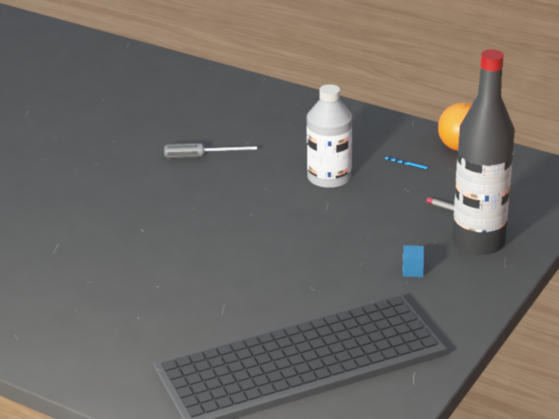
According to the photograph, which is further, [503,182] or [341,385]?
[503,182]

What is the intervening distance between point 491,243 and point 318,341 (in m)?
0.330

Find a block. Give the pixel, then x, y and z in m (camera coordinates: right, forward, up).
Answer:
(413,261), at (0.186, 1.999, -0.072)

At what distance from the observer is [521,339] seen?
9.885ft

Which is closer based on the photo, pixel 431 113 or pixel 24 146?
pixel 24 146

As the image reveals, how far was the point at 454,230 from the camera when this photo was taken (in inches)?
81.38

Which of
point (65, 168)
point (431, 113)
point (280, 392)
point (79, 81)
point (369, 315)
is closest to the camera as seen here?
point (280, 392)

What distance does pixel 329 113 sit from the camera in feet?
7.056

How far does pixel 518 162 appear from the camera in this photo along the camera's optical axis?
225.9 cm

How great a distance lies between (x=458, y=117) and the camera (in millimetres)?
2249

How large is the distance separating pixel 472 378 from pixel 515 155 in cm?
53.5

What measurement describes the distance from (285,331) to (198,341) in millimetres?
115

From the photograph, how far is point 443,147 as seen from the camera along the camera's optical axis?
7.547ft

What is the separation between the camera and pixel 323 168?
2191 mm

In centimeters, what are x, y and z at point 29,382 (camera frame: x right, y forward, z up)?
(-31.9, 183.8, -22.1)

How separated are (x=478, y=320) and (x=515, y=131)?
1.857 metres

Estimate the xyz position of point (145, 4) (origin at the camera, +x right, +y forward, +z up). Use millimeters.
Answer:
(-408, 4381, 623)

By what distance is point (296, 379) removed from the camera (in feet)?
5.935
